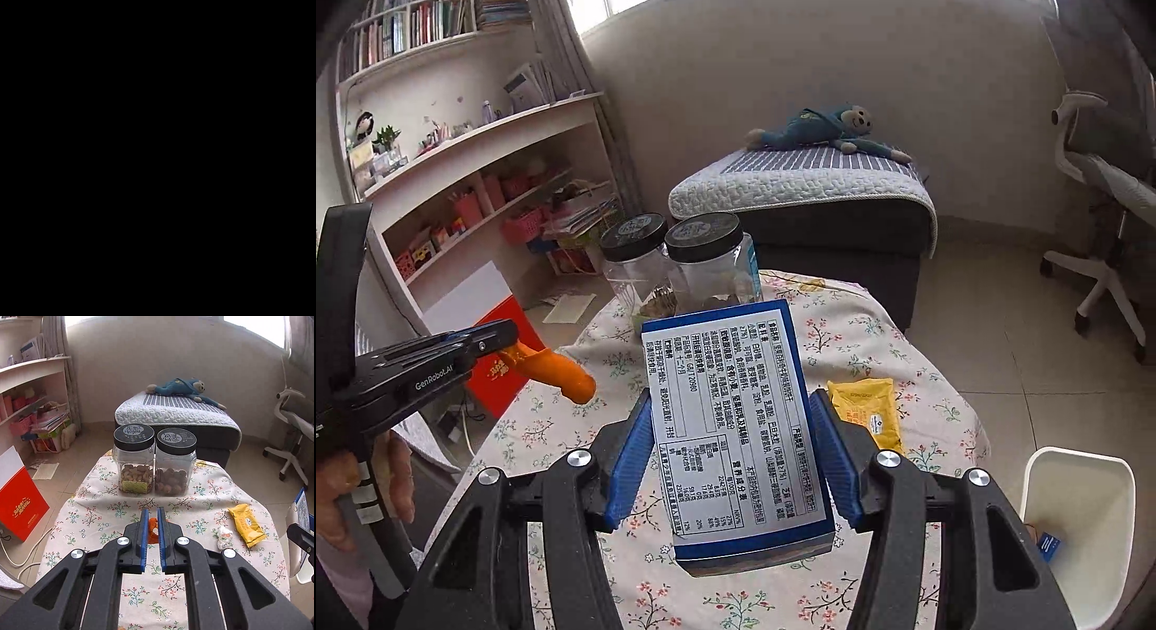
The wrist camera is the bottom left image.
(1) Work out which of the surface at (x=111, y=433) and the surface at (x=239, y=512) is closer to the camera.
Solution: surface at (x=239, y=512)
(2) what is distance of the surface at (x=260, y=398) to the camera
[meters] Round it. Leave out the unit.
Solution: 0.96
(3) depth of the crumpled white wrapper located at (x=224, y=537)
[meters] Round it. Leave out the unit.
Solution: 0.30
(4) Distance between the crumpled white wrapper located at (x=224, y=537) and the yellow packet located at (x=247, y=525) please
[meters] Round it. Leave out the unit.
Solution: 0.08
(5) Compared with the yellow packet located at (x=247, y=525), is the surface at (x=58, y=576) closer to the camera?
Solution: Yes.
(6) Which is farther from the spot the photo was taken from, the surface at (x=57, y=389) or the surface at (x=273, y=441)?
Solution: surface at (x=273, y=441)
